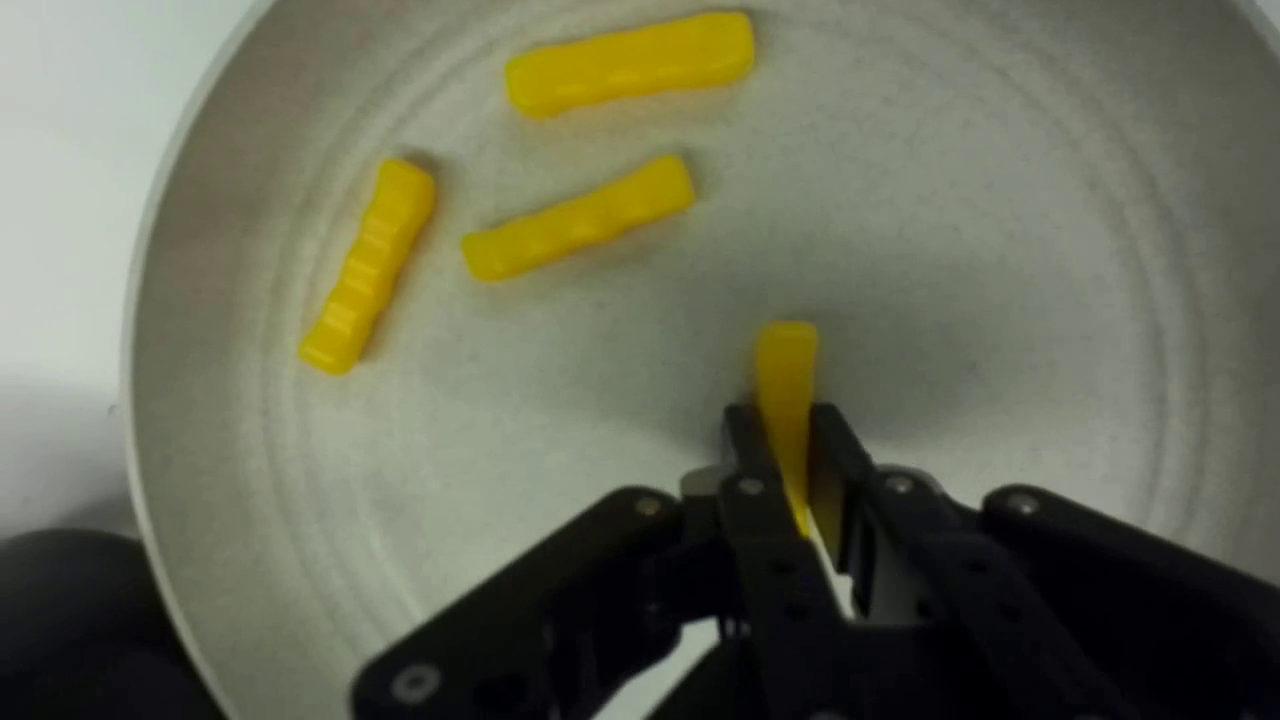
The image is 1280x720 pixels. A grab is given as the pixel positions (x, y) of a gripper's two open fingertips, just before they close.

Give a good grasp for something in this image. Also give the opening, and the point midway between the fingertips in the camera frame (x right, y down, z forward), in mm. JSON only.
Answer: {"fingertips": [[555, 153], [610, 292]], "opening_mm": 33, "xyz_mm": [-14, -32, 167]}

